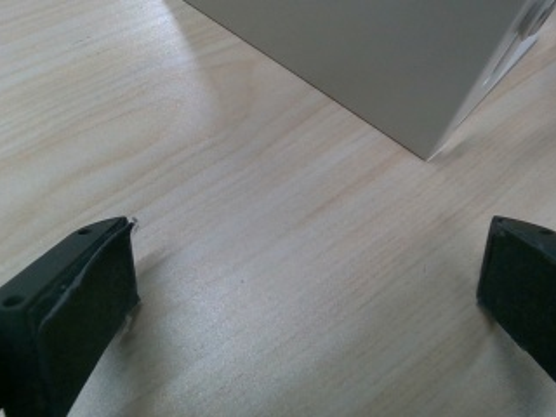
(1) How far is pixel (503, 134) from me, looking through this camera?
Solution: 0.127 m.
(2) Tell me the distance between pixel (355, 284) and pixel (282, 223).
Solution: 0.027 m.
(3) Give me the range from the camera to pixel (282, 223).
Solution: 0.111 m.
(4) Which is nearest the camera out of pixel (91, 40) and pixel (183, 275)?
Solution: Pixel (183, 275).
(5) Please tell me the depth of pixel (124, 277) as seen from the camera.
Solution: 0.081 m.
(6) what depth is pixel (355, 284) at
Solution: 0.103 m.
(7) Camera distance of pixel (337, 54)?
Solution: 0.117 m.
